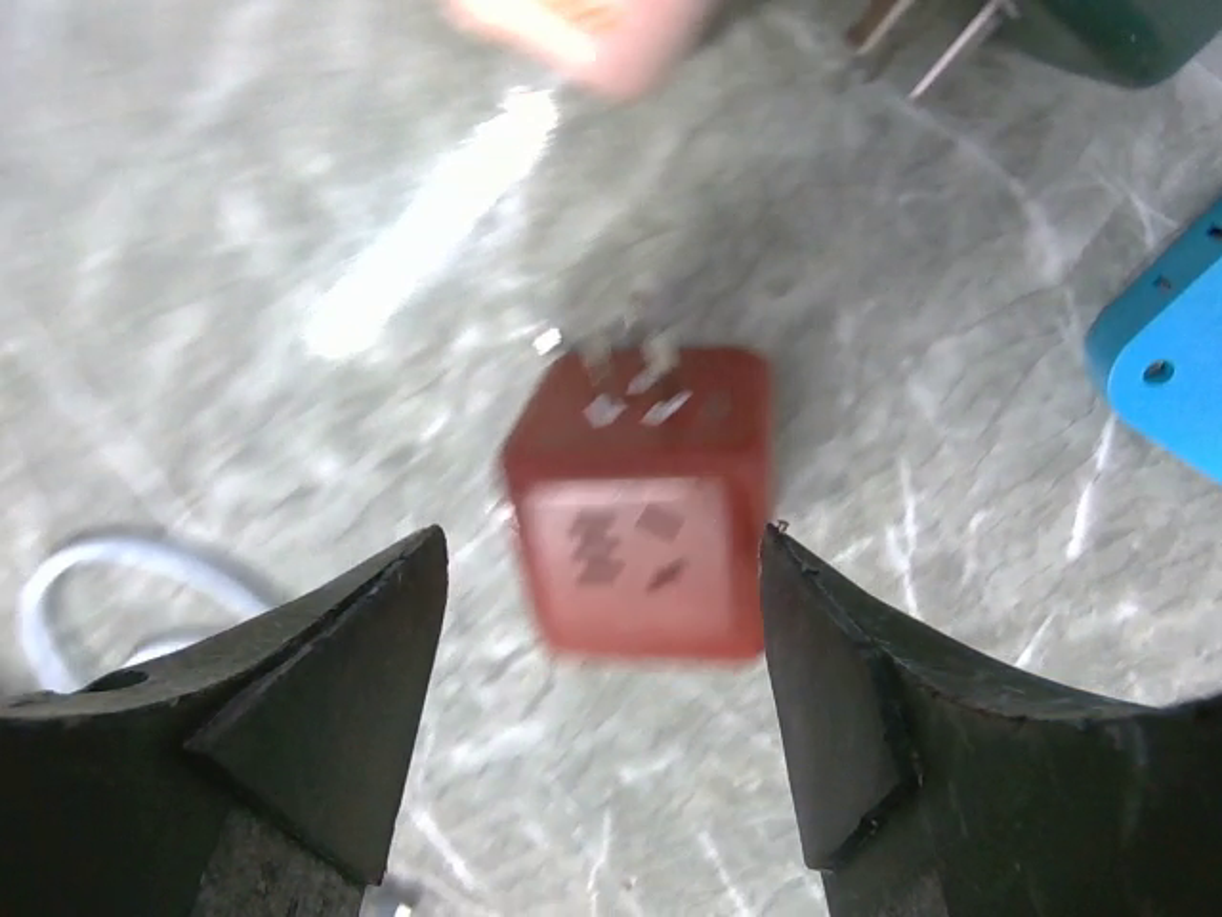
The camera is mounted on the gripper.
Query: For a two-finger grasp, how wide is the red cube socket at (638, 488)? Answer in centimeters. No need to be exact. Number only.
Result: 5
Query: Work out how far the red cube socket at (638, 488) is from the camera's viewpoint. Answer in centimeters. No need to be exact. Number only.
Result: 15
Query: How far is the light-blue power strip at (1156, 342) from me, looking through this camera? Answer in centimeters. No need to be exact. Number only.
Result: 16
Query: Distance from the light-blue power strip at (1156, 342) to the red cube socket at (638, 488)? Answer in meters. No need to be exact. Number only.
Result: 0.11
